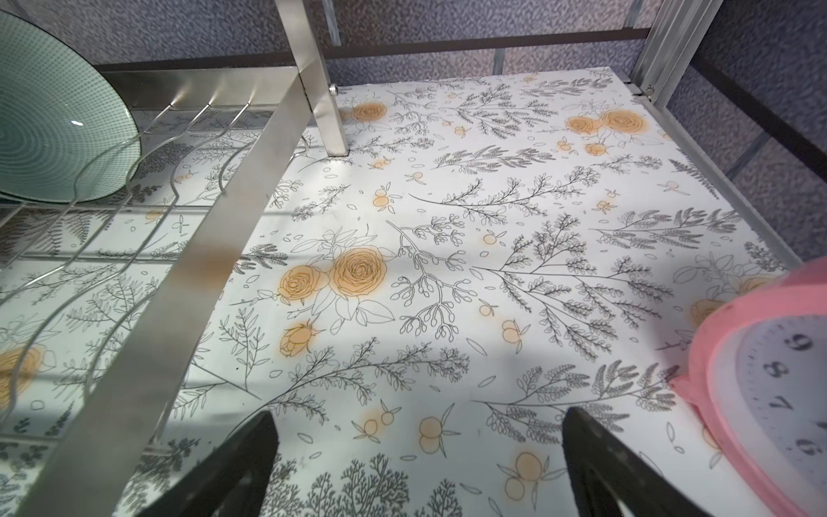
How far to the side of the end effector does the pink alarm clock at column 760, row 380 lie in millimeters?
141 millimetres right
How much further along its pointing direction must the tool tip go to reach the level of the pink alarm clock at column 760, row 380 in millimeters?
25 millimetres
